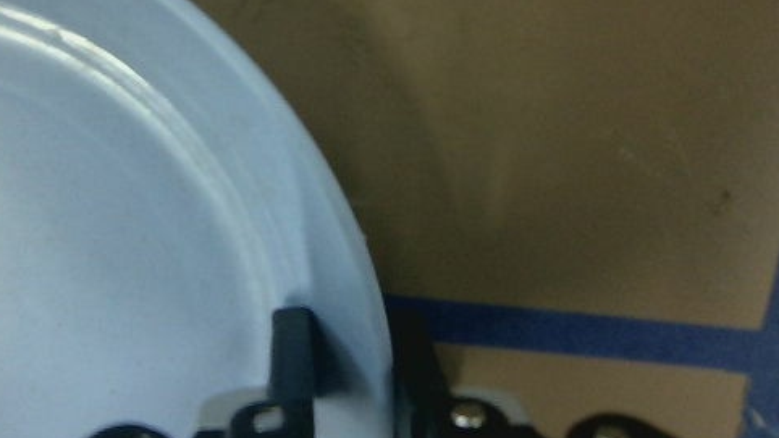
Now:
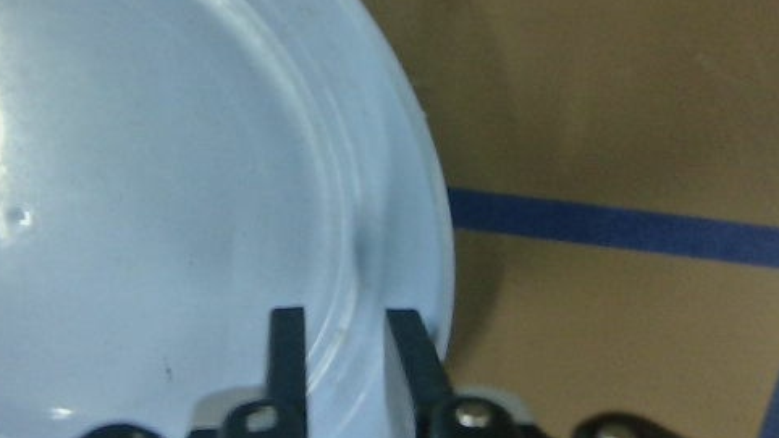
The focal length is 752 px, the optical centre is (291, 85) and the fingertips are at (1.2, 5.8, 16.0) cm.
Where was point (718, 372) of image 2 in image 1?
out of view
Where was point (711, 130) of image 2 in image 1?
[637, 226]
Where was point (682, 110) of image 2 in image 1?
[607, 206]
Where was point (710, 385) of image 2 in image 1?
out of view
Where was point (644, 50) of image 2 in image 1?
[566, 144]
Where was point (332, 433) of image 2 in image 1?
out of view
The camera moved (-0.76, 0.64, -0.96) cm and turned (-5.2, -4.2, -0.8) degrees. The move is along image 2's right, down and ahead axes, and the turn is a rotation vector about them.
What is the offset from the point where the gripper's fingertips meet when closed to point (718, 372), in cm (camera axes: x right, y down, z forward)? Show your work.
Match in image 1: out of view, so can't triangulate
Depth by eye ≈ 17.2 cm
Right of the camera = (x - centre x) × depth / focal length = (718 - 291) × 17.2 / 752 = 9.8 cm
Down from the camera = (y - centre y) × depth / focal length = (372 - 85) × 17.2 / 752 = 6.6 cm
Offset = (right, down, depth) - fingertips = (9.8, 6.6, 17.2) - (1.2, 5.8, 16.0) = (8.6, 0.8, 1.2) cm
Between the fingers? no
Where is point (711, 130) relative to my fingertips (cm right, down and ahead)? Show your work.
Match in image 1: (637, 226)
Lens distortion: small
With the camera's turn undone = (637, 226) rotated by (5.2, 4.2, 0.8) degrees = (699, 166)
Disparity in y = 166 - 130 = 36 px
Pixels from centre = 166 - 85 = 81 px
Depth = (focal length × move down - pixels from centre × move ahead) / disparity = (752 × 0.64 - 81 × (-0.96)) / 36 = (481.28 - (-77.76)) / 36 = 559.04 / 36 = 15.5 cm
Right of the camera = (x - centre x) × depth / focal length = (711 - 291) × 15.5 / 752 = 8.7 cm
Down from the camera = (y - centre y) × depth / focal length = (130 - 85) × 15.5 / 752 = 0.9 cm
Offset = (right, down, depth) - fingertips = (8.7, 0.9, 15.5) - (1.2, 5.8, 16.0) = (7.5, -4.9, -0.5) cm
Between the fingers? no
